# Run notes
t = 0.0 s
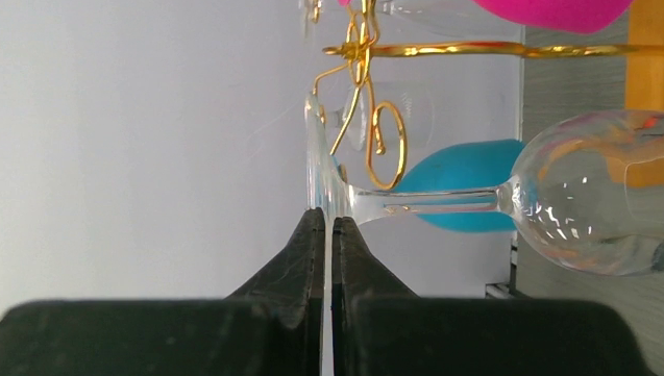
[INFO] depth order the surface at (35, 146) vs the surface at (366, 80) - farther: the surface at (35, 146)
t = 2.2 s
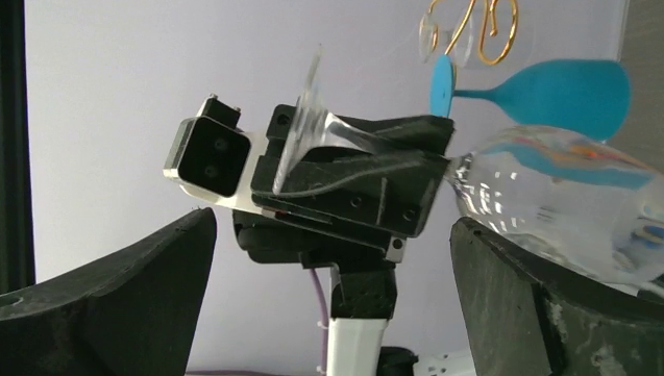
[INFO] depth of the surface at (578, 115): 40.4 cm
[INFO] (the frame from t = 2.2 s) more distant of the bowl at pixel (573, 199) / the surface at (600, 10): the surface at (600, 10)
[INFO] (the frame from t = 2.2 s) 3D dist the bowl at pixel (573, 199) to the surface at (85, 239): 78.3 cm
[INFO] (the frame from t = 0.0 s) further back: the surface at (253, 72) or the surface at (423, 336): the surface at (253, 72)
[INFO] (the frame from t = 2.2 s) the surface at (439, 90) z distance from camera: 43.7 cm
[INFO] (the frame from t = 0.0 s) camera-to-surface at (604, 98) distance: 50.5 cm
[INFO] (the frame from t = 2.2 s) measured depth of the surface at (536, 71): 41.8 cm
